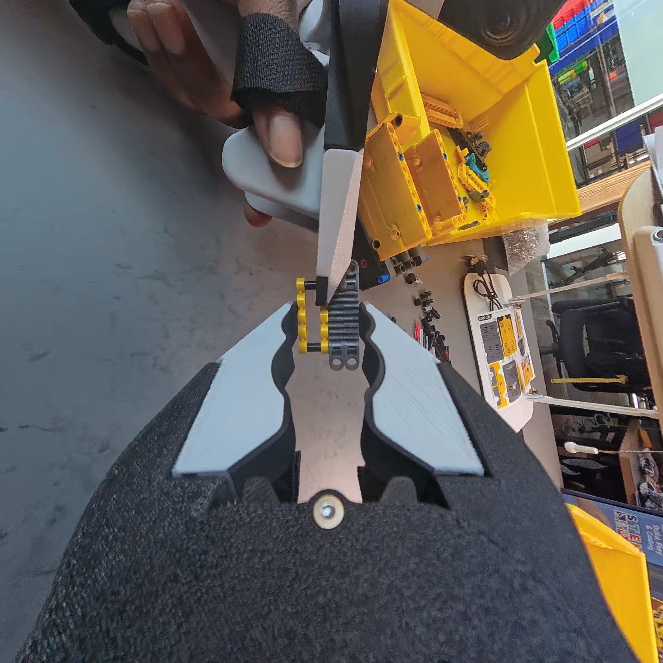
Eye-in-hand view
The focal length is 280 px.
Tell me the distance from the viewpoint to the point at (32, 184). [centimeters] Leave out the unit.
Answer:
11.7
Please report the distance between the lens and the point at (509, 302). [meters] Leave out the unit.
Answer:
0.406
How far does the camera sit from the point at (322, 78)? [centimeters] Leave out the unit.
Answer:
10.4
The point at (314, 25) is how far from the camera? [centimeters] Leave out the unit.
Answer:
11.2
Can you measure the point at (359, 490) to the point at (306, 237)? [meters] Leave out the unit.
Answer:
0.190
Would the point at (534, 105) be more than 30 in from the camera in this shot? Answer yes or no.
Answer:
no
